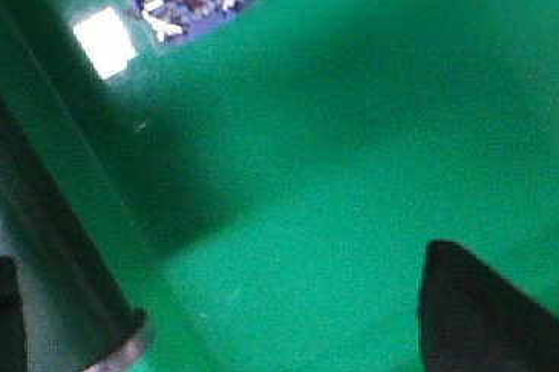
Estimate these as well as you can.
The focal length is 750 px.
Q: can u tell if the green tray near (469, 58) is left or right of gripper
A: right
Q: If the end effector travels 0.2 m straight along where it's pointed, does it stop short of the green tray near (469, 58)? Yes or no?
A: no
